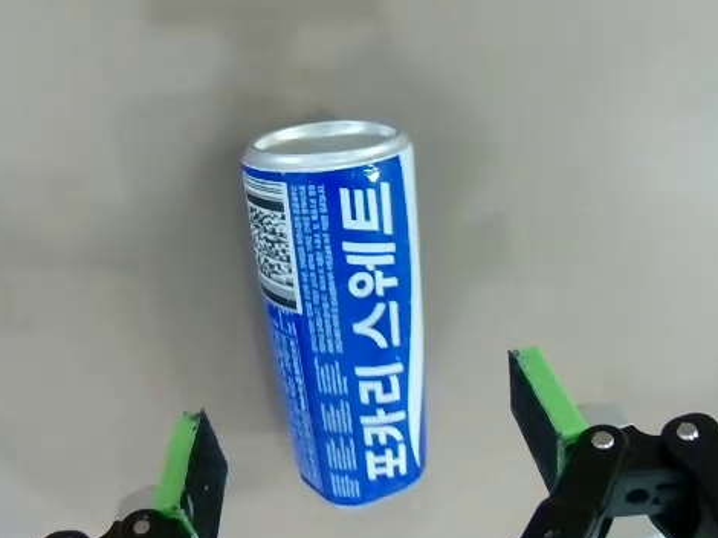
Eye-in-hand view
Width of the can please. A rough figure will do. Tell me briefly.
Answer: 2 inches
How far does the can lie from the point of view of this shot? A rough figure will do. Tell me briefly.
Answer: Roughly 6 inches from the viewpoint.
